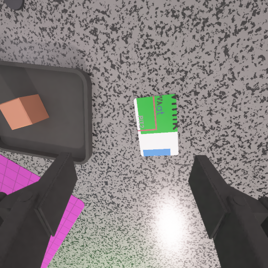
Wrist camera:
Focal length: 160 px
Seen from the camera, the block located at (x=23, y=111) lies at a depth of 19.4 centimeters.
The side offset from the fingertips to the tray located at (x=58, y=106) works out to 10.9 centimeters left.
The side-to-side move that centers the gripper on the card located at (x=157, y=125) is 3.1 centimeters right.
With respect to the fingers, the block located at (x=23, y=111) is located on the left.
The axial distance from the jaws to the card located at (x=157, y=125) is 11.3 centimeters.
To be level with the tray located at (x=58, y=106), the gripper must still advance 13.7 centimeters.
